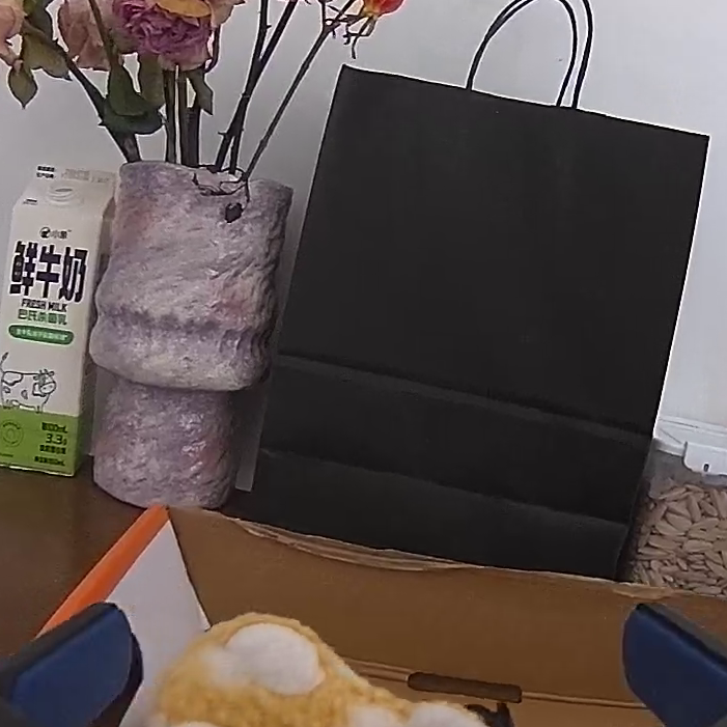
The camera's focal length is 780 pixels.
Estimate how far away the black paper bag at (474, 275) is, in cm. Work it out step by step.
Real span: about 24.6 cm
Edge pixels: (302, 239), (675, 317)
Span in pixels = sqrt((675 - 302)^2 + (317 - 239)^2) = 381 px
Distance from the camera = focal length * real span / span in pixels = 780 * 24.6 / 381 = 50.4 cm
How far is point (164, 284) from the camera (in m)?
0.489
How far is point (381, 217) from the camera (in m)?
0.488
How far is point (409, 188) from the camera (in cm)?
48.5
